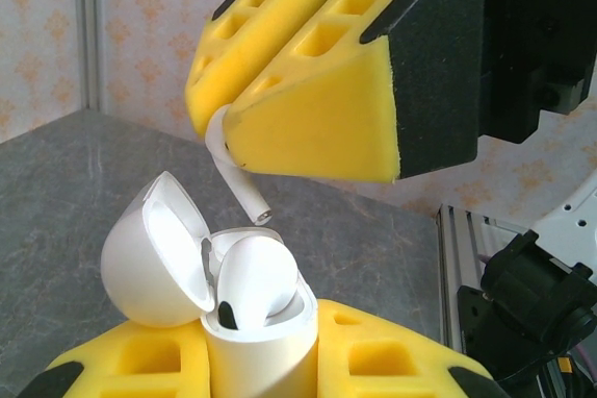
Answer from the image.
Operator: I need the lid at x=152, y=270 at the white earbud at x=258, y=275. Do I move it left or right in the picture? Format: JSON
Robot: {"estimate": "right"}
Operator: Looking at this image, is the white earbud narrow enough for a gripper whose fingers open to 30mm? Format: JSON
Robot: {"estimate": true}
